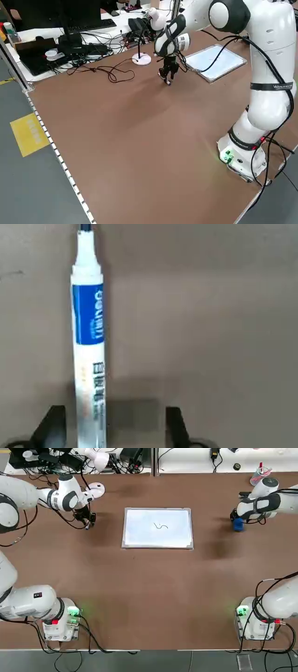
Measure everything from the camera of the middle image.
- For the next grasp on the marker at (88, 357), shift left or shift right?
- left
